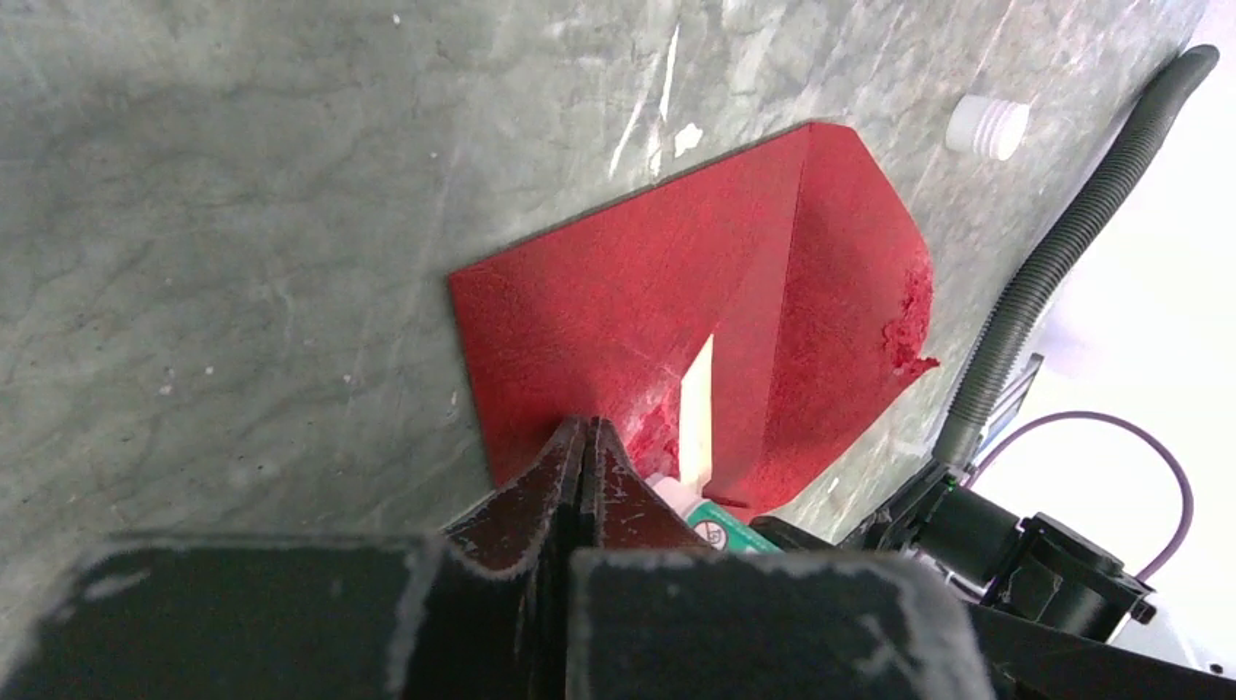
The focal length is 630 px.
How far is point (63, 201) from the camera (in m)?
0.070
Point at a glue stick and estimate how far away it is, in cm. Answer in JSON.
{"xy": [714, 522], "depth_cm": 17.1}
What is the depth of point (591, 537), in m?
0.083
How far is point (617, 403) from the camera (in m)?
0.157
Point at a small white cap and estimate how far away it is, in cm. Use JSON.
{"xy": [987, 126], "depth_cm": 22.5}
